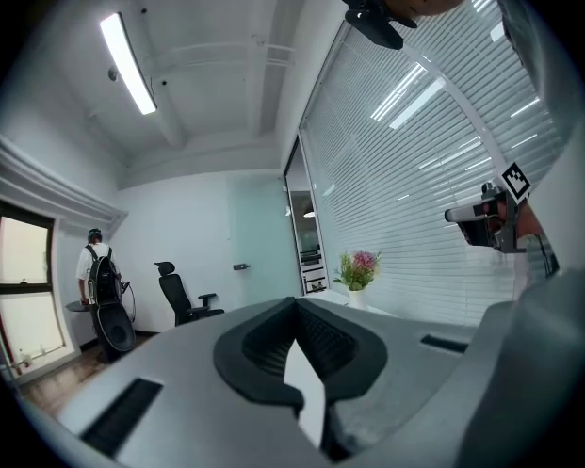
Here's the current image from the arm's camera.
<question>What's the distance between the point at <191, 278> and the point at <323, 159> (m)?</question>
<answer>2.12</answer>
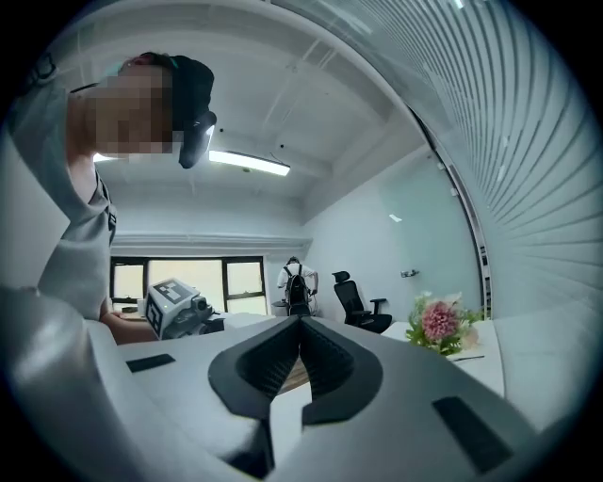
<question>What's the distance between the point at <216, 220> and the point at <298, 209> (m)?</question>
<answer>2.02</answer>
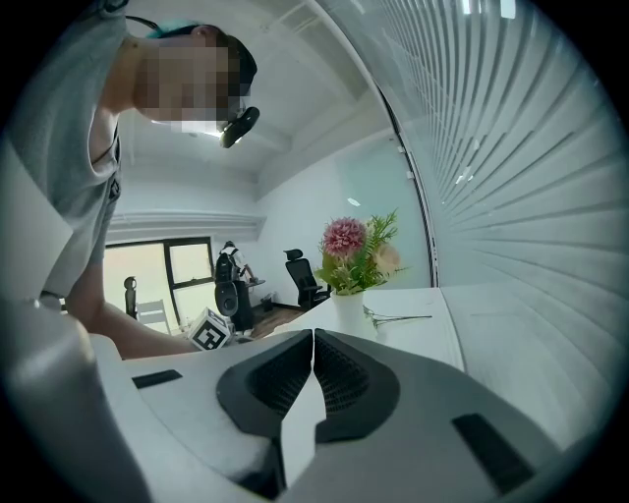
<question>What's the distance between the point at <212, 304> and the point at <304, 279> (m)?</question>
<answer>2.12</answer>
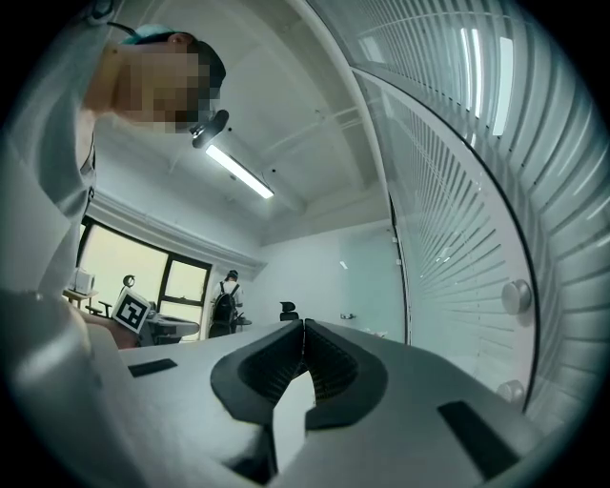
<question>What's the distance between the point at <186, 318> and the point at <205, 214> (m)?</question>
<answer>2.13</answer>
